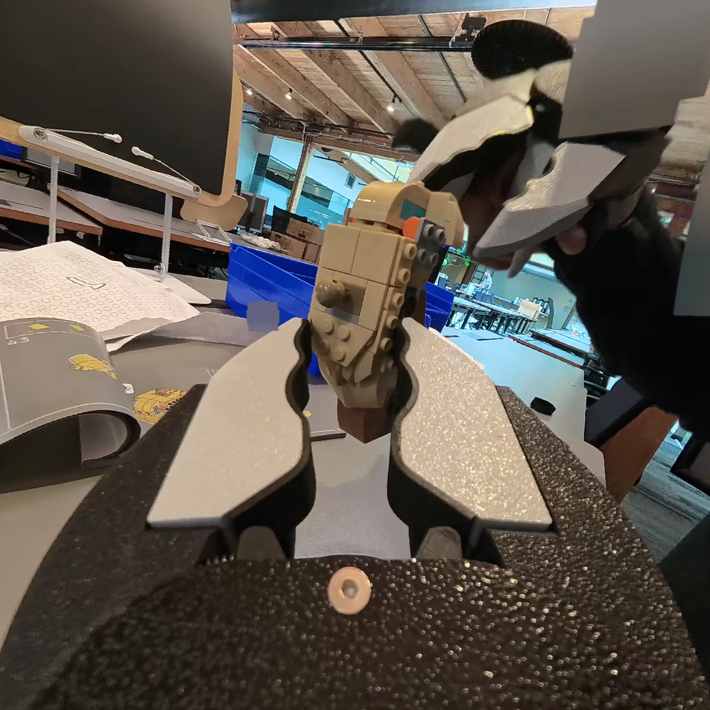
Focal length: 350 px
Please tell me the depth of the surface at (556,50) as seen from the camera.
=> 122 cm
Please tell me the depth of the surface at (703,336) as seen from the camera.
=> 27 cm
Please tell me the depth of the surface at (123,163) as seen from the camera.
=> 48 cm
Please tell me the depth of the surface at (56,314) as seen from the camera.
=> 31 cm
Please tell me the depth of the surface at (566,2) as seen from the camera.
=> 172 cm
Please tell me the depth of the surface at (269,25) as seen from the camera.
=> 455 cm
